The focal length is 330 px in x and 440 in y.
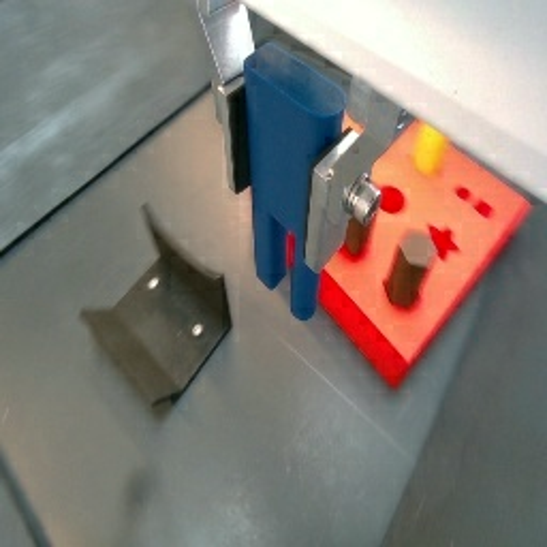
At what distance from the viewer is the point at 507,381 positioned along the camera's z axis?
29.0 cm

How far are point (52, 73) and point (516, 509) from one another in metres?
0.629

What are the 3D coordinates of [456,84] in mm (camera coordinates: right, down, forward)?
(39, -29, 68)

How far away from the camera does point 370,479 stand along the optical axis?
30.1cm

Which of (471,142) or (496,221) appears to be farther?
(496,221)

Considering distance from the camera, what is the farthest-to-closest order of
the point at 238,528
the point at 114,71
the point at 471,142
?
the point at 114,71 > the point at 238,528 > the point at 471,142

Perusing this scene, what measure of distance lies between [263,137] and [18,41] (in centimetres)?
50.6

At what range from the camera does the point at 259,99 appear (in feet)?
0.390

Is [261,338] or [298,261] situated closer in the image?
[298,261]

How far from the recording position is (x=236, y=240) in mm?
433

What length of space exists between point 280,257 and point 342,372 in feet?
0.681

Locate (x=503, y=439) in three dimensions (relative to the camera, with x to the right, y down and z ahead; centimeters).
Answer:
(18.7, 9.8, 26.1)

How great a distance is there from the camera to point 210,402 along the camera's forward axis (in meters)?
0.339

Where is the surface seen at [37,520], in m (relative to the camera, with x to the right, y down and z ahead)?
(-0.205, 0.166, 0.296)

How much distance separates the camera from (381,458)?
12.16 inches

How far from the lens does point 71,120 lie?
0.478 meters

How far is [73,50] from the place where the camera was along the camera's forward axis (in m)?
0.483

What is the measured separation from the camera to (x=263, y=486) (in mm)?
302

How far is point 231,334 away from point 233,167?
0.247 m

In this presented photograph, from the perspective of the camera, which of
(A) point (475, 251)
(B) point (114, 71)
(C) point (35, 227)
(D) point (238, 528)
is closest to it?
(D) point (238, 528)

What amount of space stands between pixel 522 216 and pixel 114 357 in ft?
1.510

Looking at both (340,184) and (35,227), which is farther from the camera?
(35,227)

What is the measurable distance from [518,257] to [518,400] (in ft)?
0.532
